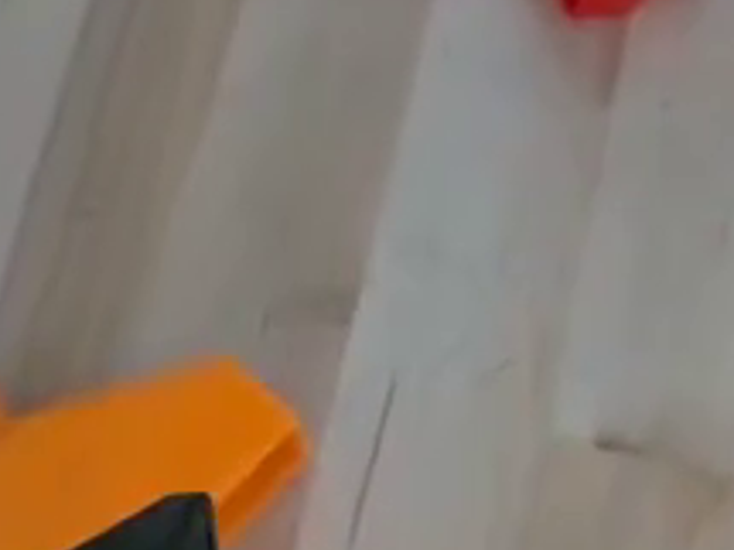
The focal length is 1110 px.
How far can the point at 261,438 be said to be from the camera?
204 millimetres

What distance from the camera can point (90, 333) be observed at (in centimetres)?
24.5

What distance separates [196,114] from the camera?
264 mm

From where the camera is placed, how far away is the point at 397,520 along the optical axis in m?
0.229

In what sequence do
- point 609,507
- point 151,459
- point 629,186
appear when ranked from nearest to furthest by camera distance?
point 151,459 → point 609,507 → point 629,186

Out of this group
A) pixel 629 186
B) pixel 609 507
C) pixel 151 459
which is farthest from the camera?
pixel 629 186

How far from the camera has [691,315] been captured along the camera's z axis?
0.801 ft

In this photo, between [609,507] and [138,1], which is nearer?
[609,507]

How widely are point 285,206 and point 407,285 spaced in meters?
0.033

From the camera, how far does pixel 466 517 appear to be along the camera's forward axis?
22.9cm

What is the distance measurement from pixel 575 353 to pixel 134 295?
9.7cm

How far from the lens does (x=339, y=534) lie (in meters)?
0.228

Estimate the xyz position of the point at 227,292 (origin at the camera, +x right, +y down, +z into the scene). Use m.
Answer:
(-0.030, 0.004, 0.248)

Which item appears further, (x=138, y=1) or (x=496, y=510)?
(x=138, y=1)

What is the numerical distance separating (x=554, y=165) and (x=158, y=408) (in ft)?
0.356

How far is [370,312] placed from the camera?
0.246 m

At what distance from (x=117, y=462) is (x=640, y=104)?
14.6 cm

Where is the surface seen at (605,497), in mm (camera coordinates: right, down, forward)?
(51, 47, 229)

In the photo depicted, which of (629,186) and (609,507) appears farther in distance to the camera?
(629,186)

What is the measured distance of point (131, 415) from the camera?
205mm

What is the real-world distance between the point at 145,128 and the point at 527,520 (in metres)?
0.123

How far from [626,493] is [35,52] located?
6.59 inches

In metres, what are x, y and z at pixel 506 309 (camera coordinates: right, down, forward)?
(0.031, 0.008, 0.245)
